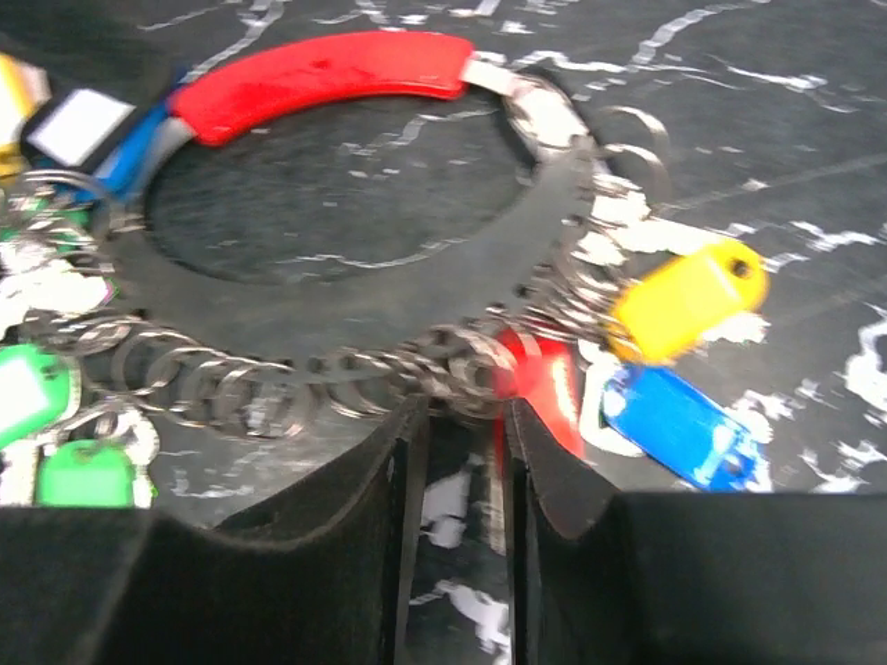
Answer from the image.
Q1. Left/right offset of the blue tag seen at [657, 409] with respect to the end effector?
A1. right: 2.0 inches

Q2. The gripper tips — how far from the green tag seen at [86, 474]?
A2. 3.8 inches

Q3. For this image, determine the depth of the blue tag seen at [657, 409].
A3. 6.3 inches

